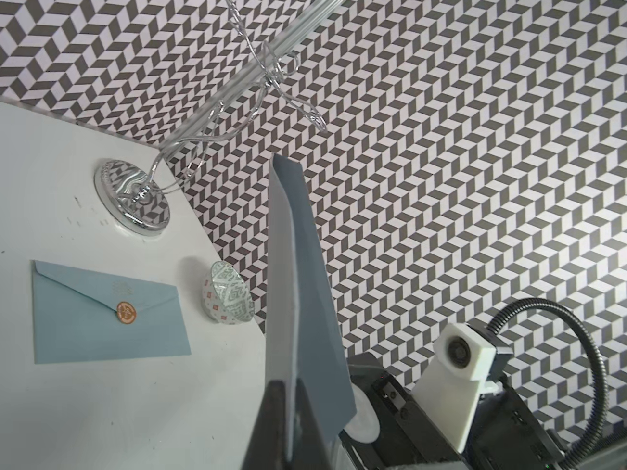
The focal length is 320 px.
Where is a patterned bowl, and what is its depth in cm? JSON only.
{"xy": [230, 285], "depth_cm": 62.5}
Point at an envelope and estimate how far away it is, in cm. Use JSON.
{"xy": [79, 330], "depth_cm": 37.0}
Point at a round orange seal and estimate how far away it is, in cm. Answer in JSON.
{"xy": [124, 310], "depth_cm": 43.7}
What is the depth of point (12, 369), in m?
0.297
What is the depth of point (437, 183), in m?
0.687
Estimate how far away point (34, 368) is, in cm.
31.2
